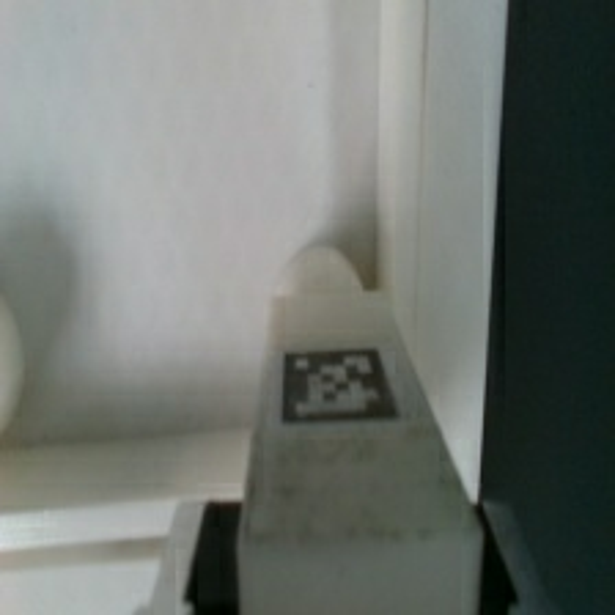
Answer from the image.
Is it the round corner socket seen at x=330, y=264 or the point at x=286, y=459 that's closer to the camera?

the point at x=286, y=459

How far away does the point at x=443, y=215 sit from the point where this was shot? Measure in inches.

5 inches

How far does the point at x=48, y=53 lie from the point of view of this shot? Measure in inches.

5 inches

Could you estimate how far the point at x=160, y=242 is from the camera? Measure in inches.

5 inches

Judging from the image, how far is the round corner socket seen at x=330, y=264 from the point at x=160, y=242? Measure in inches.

2 inches

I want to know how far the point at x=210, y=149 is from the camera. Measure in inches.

5 inches

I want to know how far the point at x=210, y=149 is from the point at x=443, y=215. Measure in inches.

3 inches

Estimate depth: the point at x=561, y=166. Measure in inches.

6 inches

